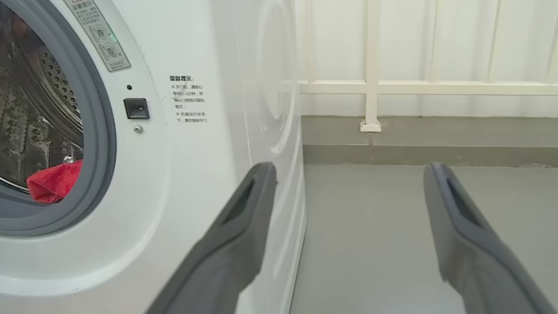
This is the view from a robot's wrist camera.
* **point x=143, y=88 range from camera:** 0.391m
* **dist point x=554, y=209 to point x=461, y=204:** 1.084m
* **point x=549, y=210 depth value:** 0.916m
